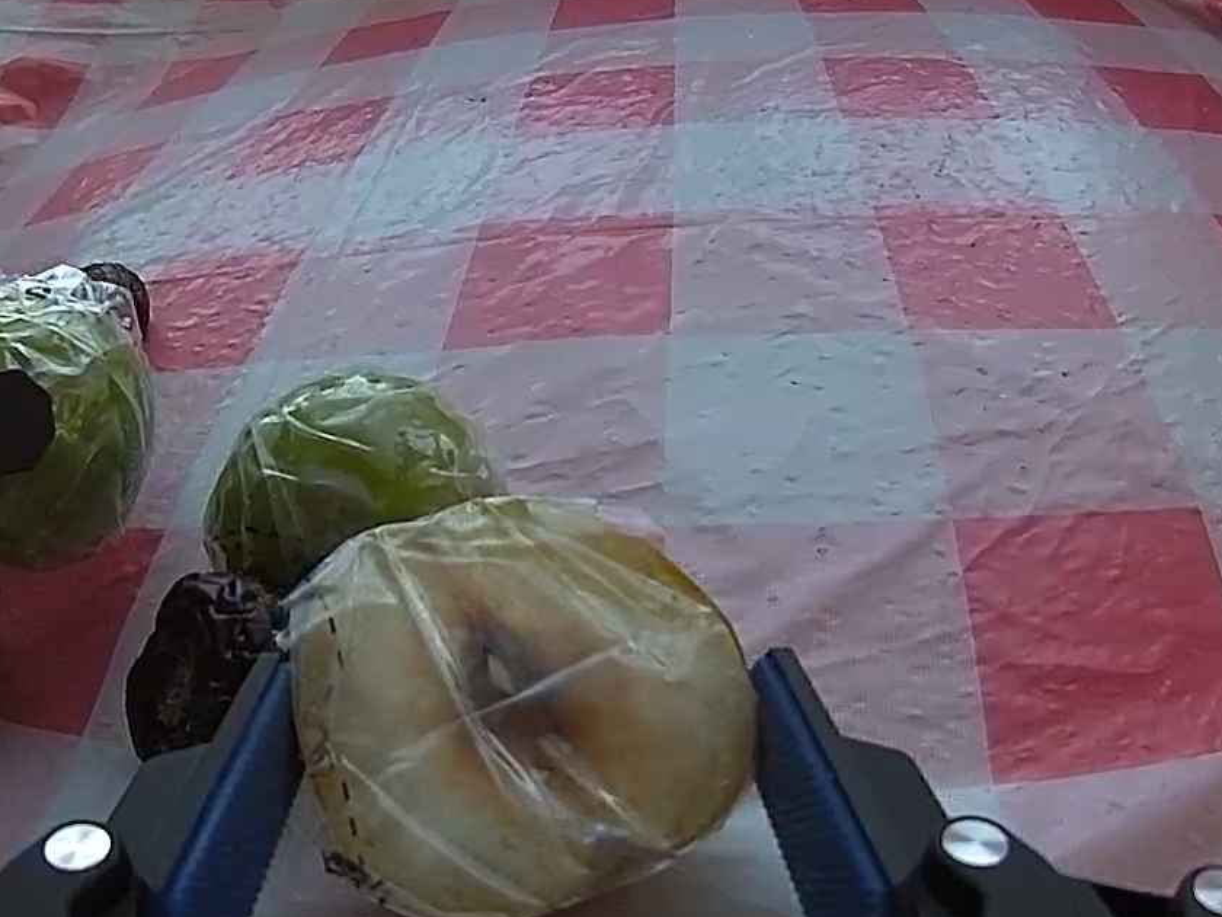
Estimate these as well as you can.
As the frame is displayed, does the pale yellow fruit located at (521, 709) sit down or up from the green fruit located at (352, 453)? down
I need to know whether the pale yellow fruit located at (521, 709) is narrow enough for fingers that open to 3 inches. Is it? yes
